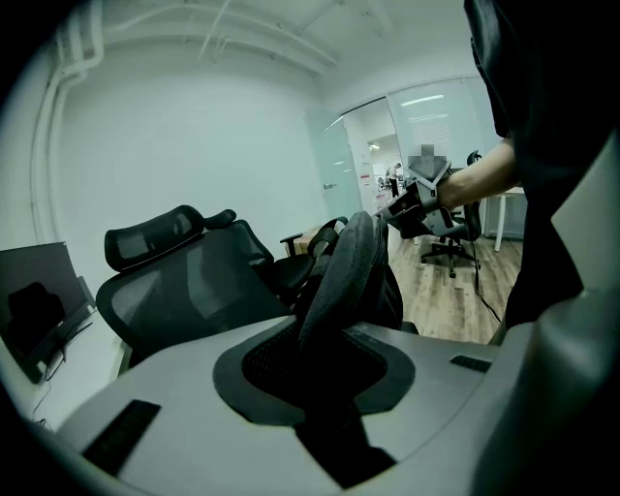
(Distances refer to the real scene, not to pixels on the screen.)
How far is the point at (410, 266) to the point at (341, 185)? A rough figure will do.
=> ~185 centimetres
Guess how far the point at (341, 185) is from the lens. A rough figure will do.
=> ~261 centimetres
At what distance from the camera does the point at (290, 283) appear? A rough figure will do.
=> ~93 centimetres
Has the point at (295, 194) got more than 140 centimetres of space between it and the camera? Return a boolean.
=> true
